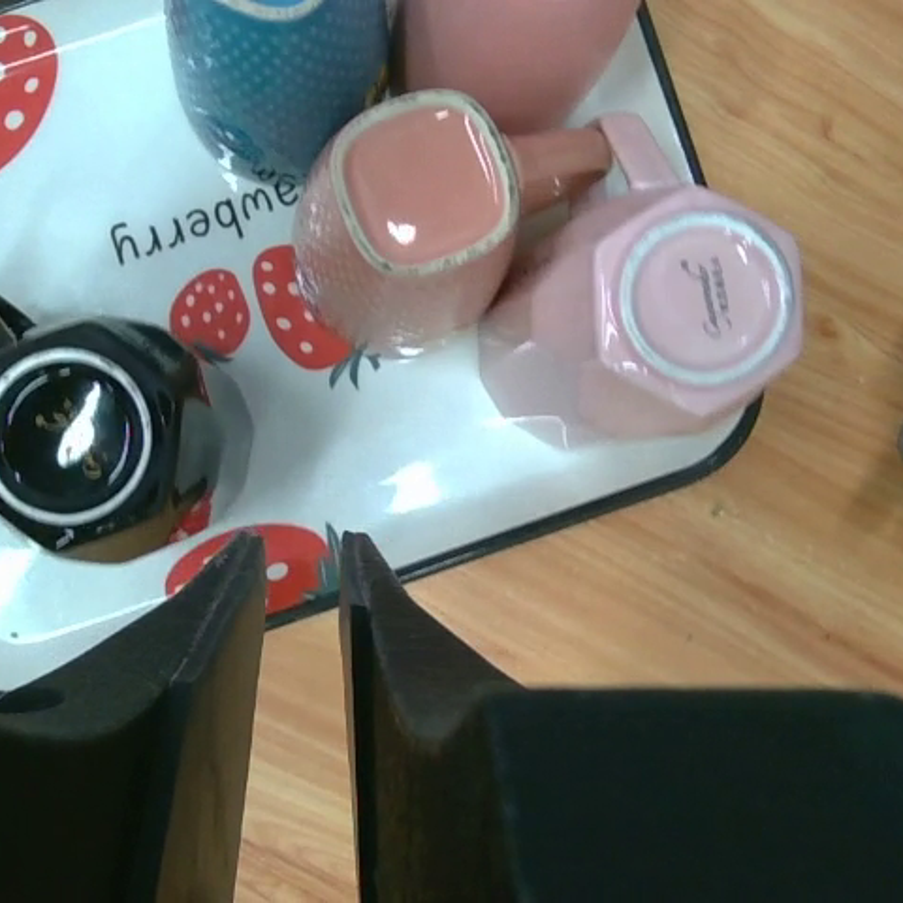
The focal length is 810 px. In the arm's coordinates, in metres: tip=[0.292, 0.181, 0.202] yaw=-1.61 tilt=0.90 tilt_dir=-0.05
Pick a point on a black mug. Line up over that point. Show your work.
Black mug: at (93, 433)
Where the gripper would land: (309, 510)
Offset right in the image ≈ -0.058 m
Offset up in the image ≈ 0.025 m
Image right, in the arm's axes = (cos(yaw), sin(yaw)) = (cos(-1.61), sin(-1.61)) = (-0.039, -0.999)
Image up, in the arm's axes = (-sin(yaw), cos(yaw)) = (0.999, -0.039)
Move = offset right · image right + offset up · image up = -0.058 · (-0.039, -0.999) + 0.025 · (0.999, -0.039) = (0.027, 0.057) m
Goal = tip + move = (0.292, 0.181) + (0.027, 0.057) = (0.319, 0.238) m
Length of the move = √(0.027² + 0.057²) = 0.063 m
Lined up to begin with (within 0.02 m)? 0.063 ≥ 0.02, so no
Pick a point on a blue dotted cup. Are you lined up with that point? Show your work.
Blue dotted cup: at (277, 61)
Where the gripper would land: (309, 510)
Offset right in the image ≈ -0.010 m
Offset up in the image ≈ 0.138 m
Image right, in the arm's axes = (cos(yaw), sin(yaw)) = (cos(-1.61), sin(-1.61)) = (-0.039, -0.999)
Image up, in the arm's axes = (-sin(yaw), cos(yaw)) = (0.999, -0.039)
Move = offset right · image right + offset up · image up = -0.010 · (-0.039, -0.999) + 0.138 · (0.999, -0.039) = (0.138, 0.005) m
Goal = tip + move = (0.292, 0.181) + (0.138, 0.005) = (0.430, 0.186) m
Length of the move = √(0.138² + 0.005²) = 0.138 m
Lined up (within 0.02 m)? 0.138 ≥ 0.02, so no
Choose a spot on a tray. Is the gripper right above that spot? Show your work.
Tray: at (89, 215)
Where the gripper would land: (309, 510)
Offset right in the image ≈ -0.091 m
Offset up in the image ≈ 0.119 m
Image right, in the arm's axes = (cos(yaw), sin(yaw)) = (cos(-1.61), sin(-1.61)) = (-0.039, -0.999)
Image up, in the arm's axes = (-sin(yaw), cos(yaw)) = (0.999, -0.039)
Move = offset right · image right + offset up · image up = -0.091 · (-0.039, -0.999) + 0.119 · (0.999, -0.039) = (0.122, 0.086) m
Goal = tip + move = (0.292, 0.181) + (0.122, 0.086) = (0.414, 0.267) m
Length of the move = √(0.122² + 0.086²) = 0.149 m
Lined up (within 0.02 m)? 0.149 ≥ 0.02, so no
